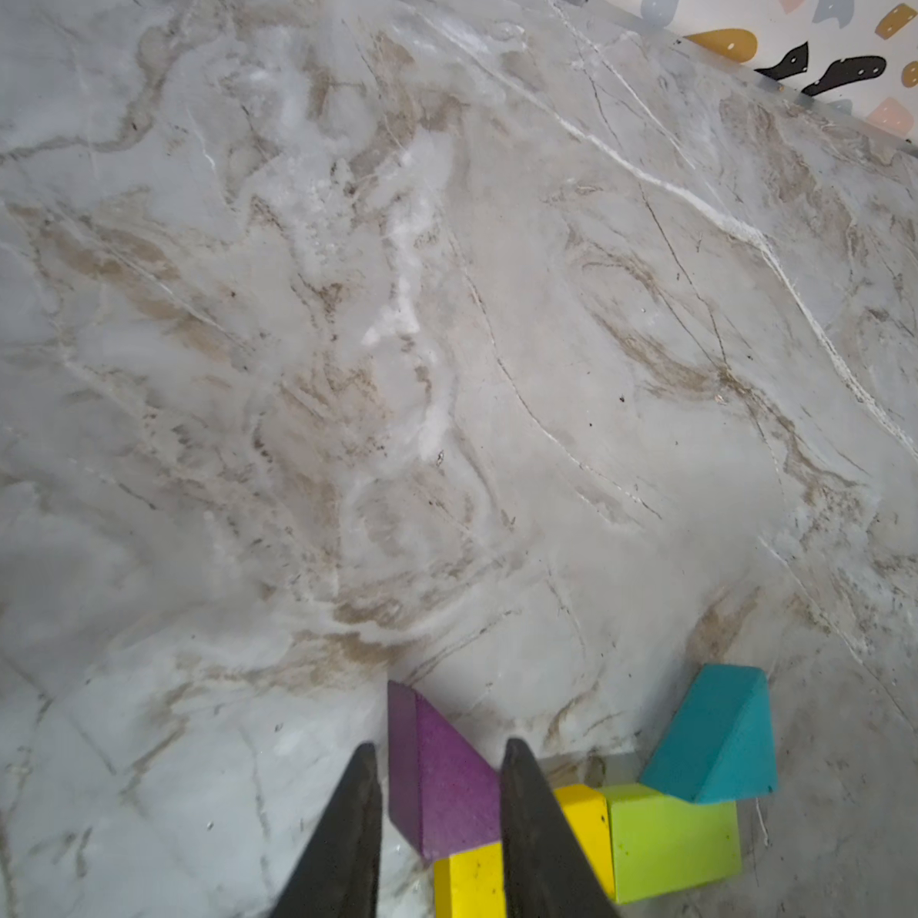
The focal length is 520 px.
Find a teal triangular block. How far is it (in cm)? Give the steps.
Location: (712, 762)
Opposite edges: (699, 675), (710, 803)
Apparent span = √((710 − 699)² + (803 − 675)²) = 128 px
Physical span ≈ 4.6 cm
Distance from the camera = focal length × physical span / apparent span = 520 × 4.6 / 128 = 18.7 cm
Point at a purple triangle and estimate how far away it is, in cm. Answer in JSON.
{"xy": [440, 778], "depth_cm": 14.6}
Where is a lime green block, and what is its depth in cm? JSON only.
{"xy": [676, 842], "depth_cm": 18.8}
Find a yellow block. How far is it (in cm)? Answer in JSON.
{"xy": [466, 874], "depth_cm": 15.8}
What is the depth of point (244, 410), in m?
0.175
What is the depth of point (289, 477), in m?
0.176
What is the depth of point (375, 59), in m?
0.227
